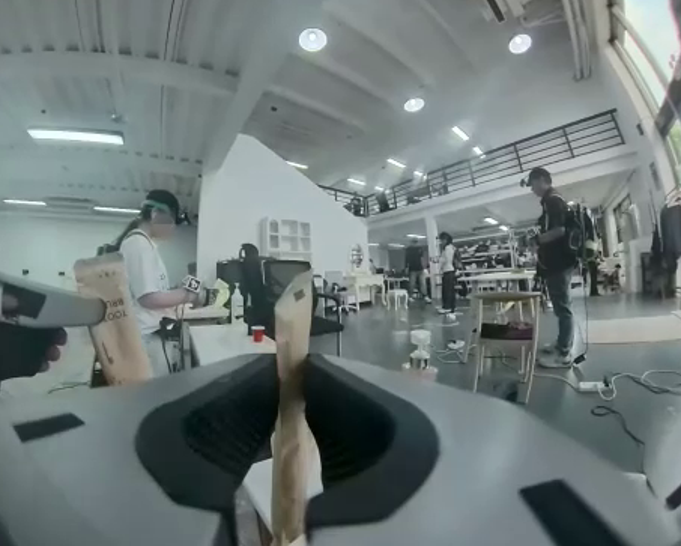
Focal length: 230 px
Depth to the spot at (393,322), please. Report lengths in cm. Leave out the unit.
364.1
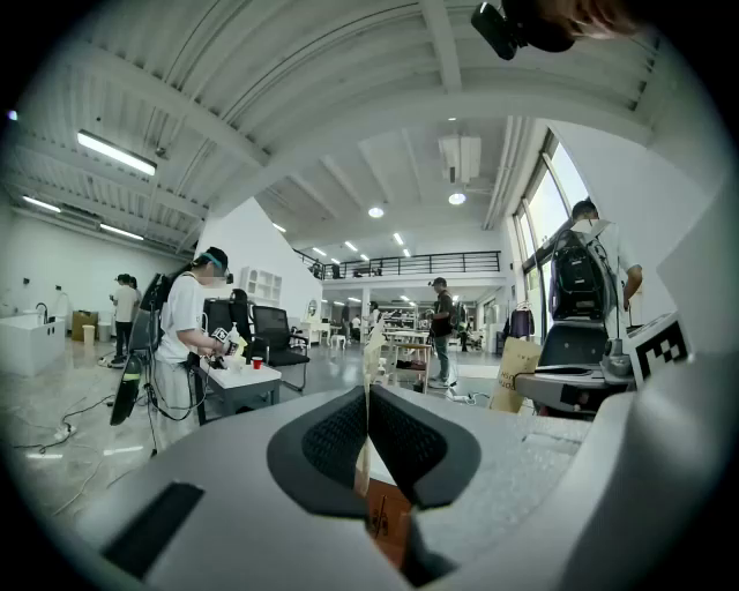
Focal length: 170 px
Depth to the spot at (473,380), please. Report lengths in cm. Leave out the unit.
247.8
